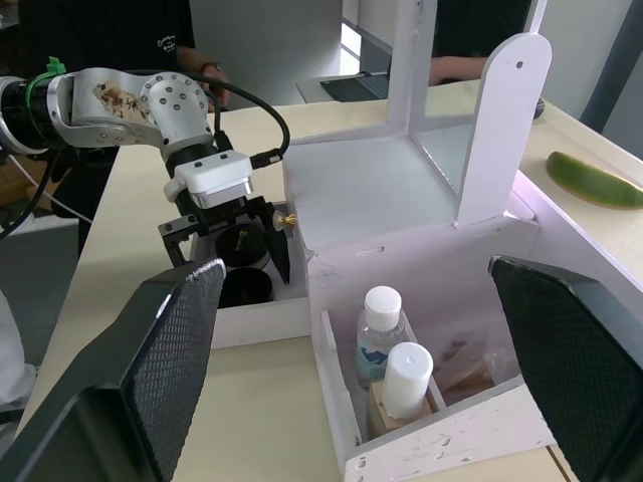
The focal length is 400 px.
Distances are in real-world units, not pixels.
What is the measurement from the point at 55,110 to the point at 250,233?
0.189 meters

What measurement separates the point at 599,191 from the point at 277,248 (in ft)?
1.469

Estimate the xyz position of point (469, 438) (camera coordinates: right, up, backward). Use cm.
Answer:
(9.2, -12.5, -24.3)

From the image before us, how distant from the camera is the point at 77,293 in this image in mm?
404

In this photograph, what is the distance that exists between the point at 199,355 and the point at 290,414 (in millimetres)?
253

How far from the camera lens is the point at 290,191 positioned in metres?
0.335

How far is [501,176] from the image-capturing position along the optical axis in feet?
0.844

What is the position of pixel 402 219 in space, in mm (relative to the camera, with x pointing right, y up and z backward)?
(59, 13, -289)

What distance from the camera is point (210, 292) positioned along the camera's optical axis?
90 millimetres

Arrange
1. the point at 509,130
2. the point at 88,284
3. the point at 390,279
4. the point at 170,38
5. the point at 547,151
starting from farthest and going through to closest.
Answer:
the point at 170,38, the point at 547,151, the point at 88,284, the point at 390,279, the point at 509,130

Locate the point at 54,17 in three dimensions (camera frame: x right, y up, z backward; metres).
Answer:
(-0.597, 0.492, -0.874)

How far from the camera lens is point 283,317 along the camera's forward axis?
32.5 cm

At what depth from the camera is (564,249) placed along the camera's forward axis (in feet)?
0.898

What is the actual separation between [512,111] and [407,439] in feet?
0.644

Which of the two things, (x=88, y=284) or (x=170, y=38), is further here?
(x=170, y=38)

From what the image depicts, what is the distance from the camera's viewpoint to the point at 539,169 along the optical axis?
1.880 feet

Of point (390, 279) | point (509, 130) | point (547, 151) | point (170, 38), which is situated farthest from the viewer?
point (170, 38)

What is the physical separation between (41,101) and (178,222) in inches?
5.92

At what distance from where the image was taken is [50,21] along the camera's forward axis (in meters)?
0.872

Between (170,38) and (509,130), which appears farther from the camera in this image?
(170,38)

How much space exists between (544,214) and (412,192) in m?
0.098

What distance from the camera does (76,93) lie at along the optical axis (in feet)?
1.035

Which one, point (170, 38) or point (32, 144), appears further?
point (170, 38)
